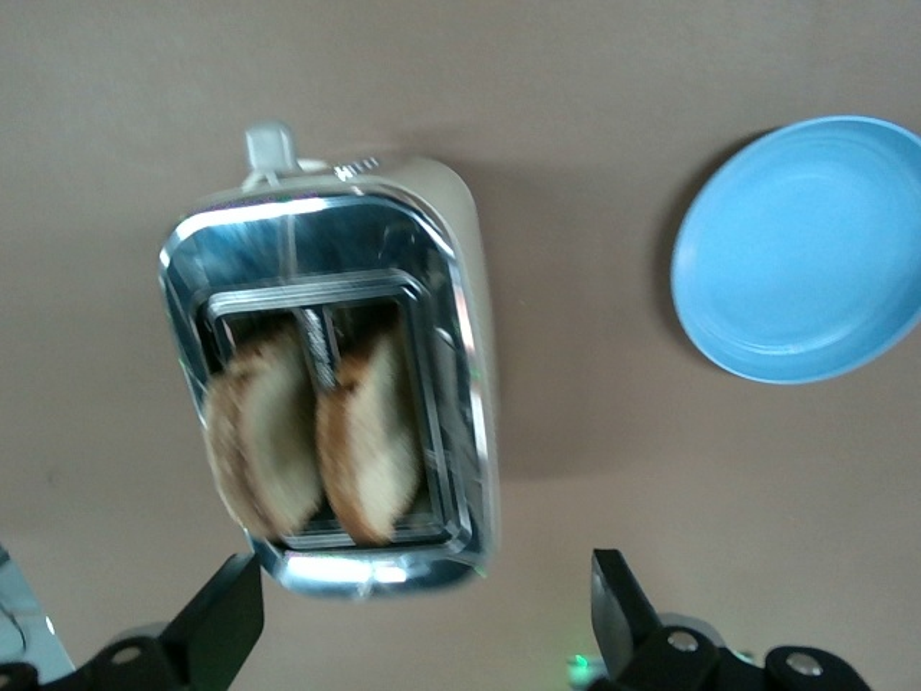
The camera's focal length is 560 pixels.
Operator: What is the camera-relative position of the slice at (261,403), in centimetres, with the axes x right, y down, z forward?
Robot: (-9.7, 2.5, 26.5)
